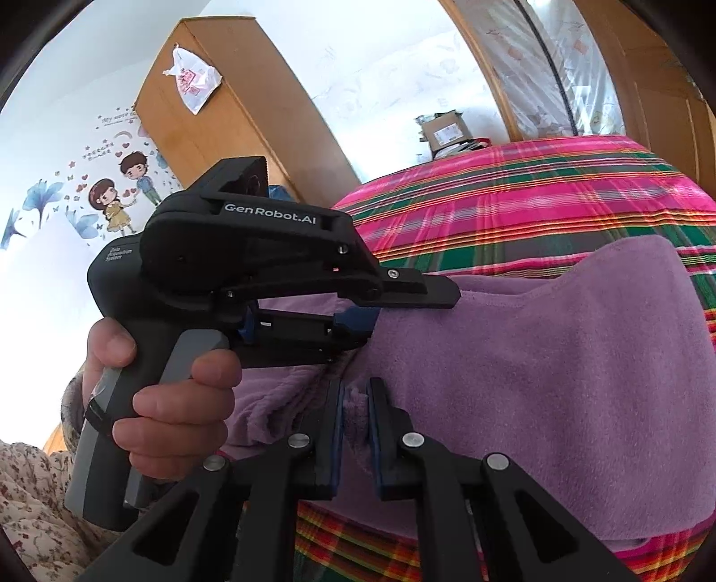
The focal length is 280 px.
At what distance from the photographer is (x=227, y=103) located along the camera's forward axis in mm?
865

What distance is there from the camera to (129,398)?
79mm

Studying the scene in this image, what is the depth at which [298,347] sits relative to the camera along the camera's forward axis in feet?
0.507

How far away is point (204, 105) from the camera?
88.0 centimetres

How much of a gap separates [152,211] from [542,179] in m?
1.832

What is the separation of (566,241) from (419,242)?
0.167m

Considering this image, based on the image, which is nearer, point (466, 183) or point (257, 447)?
point (257, 447)

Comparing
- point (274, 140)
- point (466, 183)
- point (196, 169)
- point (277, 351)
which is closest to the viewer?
point (277, 351)

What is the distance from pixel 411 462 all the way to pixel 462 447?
1.41 inches

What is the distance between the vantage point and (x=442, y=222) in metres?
0.315

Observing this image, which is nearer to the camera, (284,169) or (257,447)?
(257,447)

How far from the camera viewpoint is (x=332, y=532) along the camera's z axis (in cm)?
11.6

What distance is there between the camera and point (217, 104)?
87.3cm

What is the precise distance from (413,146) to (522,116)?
27.75 inches

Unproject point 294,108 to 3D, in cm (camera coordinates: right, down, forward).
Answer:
(-32.2, -110.3, 112.9)

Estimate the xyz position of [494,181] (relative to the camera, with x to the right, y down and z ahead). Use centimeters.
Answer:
(21.0, -20.2, 33.9)

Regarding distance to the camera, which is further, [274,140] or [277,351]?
[274,140]

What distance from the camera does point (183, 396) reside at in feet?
0.279

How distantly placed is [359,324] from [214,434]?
0.092m

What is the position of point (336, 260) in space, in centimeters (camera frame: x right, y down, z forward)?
(-0.7, -2.0, 10.0)

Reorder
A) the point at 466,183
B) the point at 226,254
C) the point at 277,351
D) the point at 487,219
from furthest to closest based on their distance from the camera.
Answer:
the point at 466,183 → the point at 487,219 → the point at 277,351 → the point at 226,254

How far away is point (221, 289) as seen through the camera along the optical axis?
102 mm

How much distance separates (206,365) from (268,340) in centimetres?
5.2
